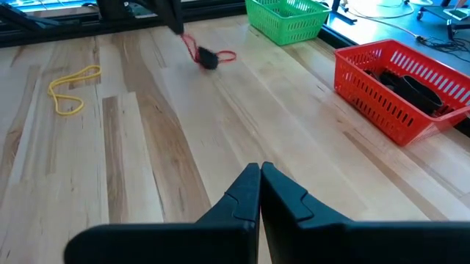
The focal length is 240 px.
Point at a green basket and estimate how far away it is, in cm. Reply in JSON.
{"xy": [289, 19], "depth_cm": 40.5}
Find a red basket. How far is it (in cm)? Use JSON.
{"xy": [405, 124], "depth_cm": 25.5}
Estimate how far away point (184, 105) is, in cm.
32.0
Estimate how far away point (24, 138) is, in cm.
27.2
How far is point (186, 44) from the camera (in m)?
0.426
